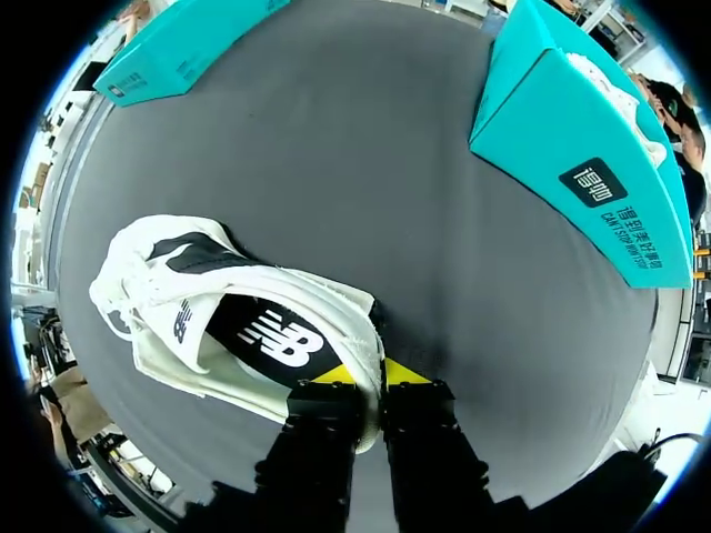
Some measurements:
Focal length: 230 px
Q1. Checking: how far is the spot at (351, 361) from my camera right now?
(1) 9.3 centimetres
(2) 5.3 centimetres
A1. (1) 9.3 centimetres

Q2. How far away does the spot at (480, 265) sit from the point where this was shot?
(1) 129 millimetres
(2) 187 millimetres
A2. (2) 187 millimetres

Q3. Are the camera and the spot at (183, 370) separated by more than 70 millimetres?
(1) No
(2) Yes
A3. (2) Yes

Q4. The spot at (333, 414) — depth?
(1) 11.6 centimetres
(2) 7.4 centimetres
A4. (2) 7.4 centimetres

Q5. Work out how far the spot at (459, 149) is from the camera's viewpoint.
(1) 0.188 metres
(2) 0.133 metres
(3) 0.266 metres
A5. (1) 0.188 metres

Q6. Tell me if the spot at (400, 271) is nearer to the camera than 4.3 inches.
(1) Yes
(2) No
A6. (2) No

